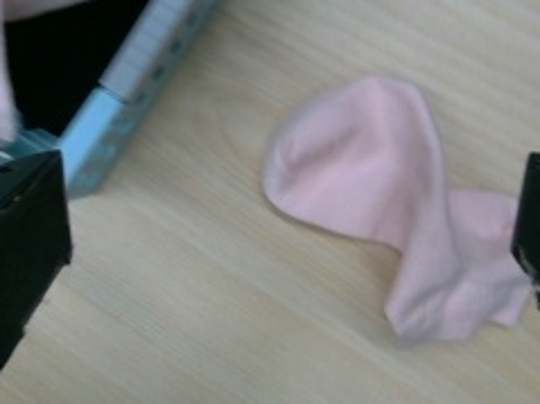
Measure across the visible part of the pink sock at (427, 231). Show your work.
True size ≈ 14.5 cm
Endpoints: (303, 103), (515, 323)
Apparent size = √((515 - 303)² + (323 - 103)²) = 306 px
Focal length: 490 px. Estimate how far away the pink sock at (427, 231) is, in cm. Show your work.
Depth = focal length · true size / apparent size = 490 · 14.5 / 306 = 23.2 cm
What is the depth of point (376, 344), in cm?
23.7
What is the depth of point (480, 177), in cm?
23.8
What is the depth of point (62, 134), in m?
0.245
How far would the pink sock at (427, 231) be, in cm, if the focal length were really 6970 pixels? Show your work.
Depth = focal length · true size / apparent size = 6970 · 14.5 / 306 = 330.3 cm
